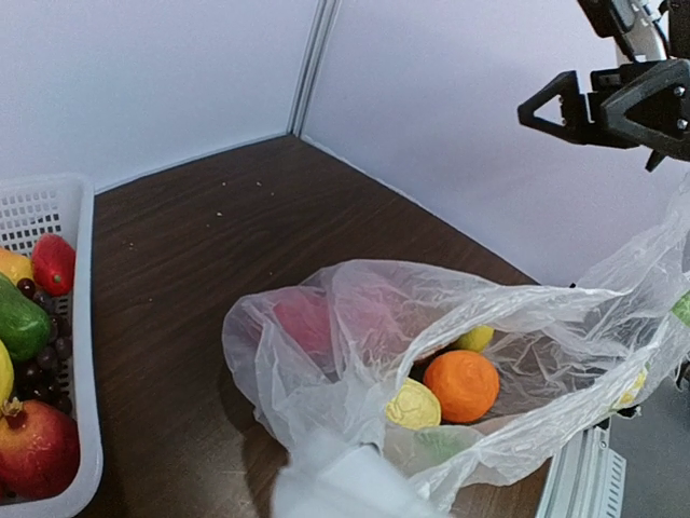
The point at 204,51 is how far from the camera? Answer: 494 mm
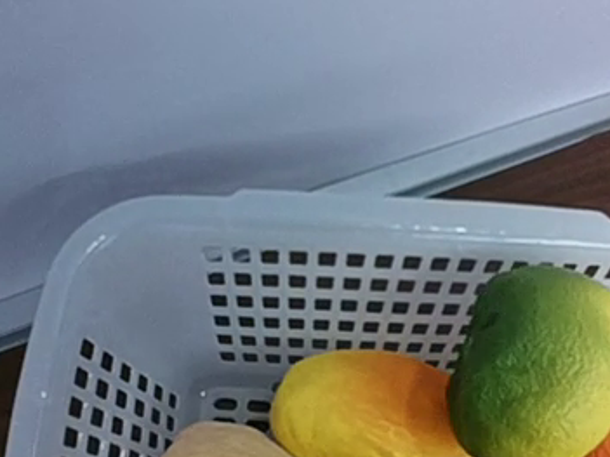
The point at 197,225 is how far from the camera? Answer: 203 mm
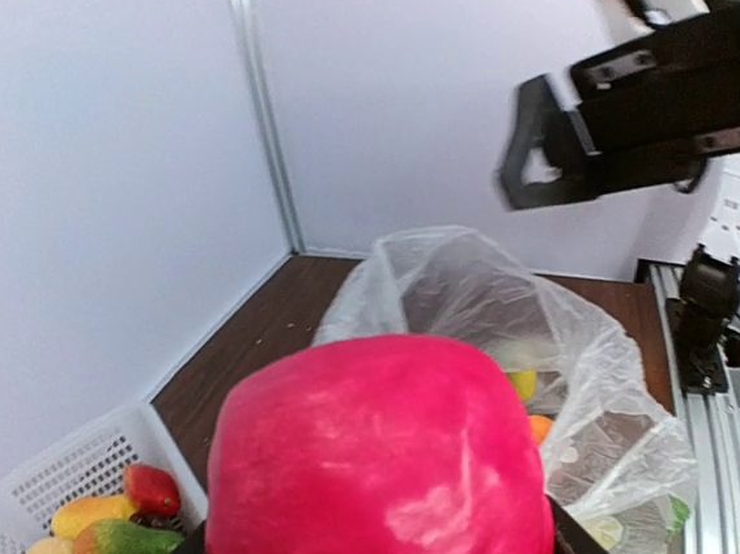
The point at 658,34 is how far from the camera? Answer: 135 mm
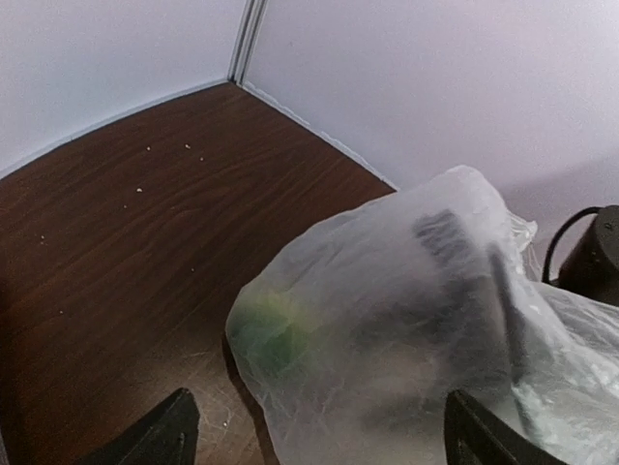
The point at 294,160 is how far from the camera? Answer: 506 mm
